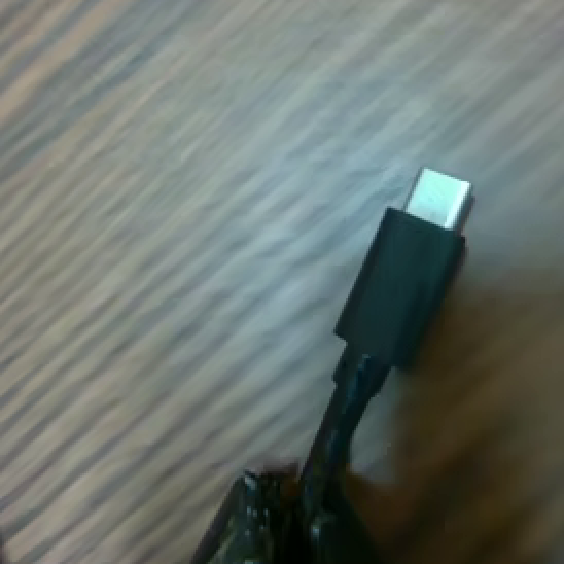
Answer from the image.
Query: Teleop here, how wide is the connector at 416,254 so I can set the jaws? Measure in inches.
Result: About 0.5 inches
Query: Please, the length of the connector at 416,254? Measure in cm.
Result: About 2.8 centimetres
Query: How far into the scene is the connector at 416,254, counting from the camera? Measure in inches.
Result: About 3.6 inches
